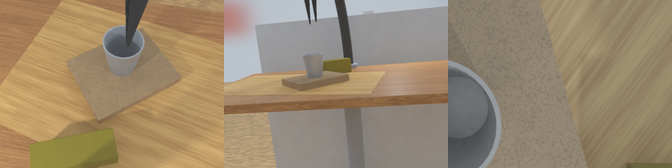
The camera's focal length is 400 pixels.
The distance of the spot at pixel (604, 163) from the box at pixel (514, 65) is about 0.123 meters.
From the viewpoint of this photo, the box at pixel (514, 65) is 0.326 meters away.
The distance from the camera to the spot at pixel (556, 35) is 0.352 meters.
